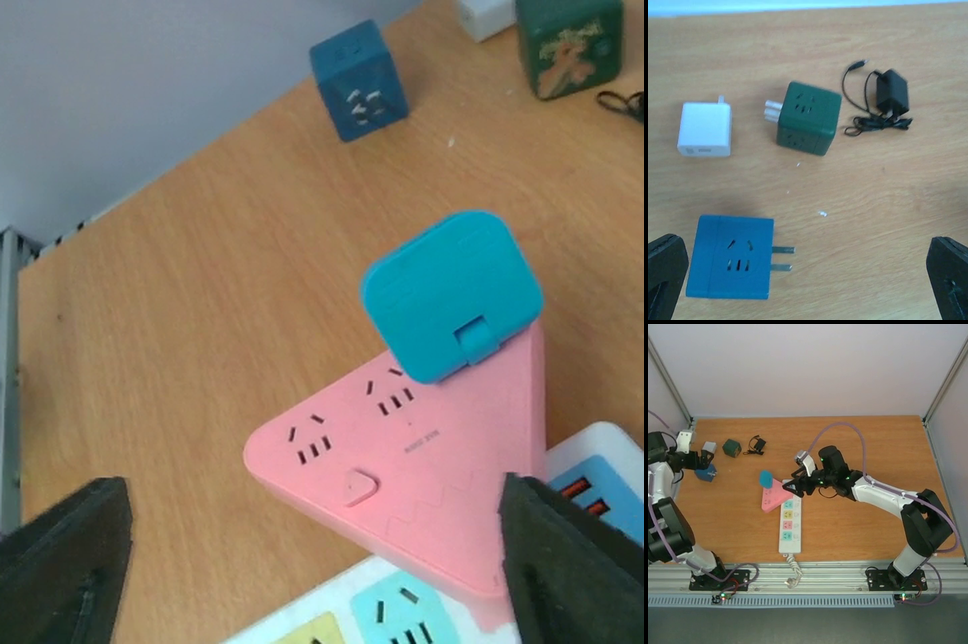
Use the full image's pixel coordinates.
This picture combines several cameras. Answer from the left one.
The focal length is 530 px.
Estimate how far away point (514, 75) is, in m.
0.401
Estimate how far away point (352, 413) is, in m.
0.235
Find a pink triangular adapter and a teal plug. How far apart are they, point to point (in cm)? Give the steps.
Pink triangular adapter: pixel (423, 450), depth ≈ 20.9 cm
Teal plug: pixel (452, 293), depth ≈ 20.9 cm
Gap in the image plane ≈ 6.3 cm
Depth gap = 20.9 - 20.9 = 0.0 cm
Distance = sqrt(gap in the image plane^2 + depth gap^2) = sqrt(6.3^2 + 0.0^2) = 6.3 cm
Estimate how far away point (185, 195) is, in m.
0.492
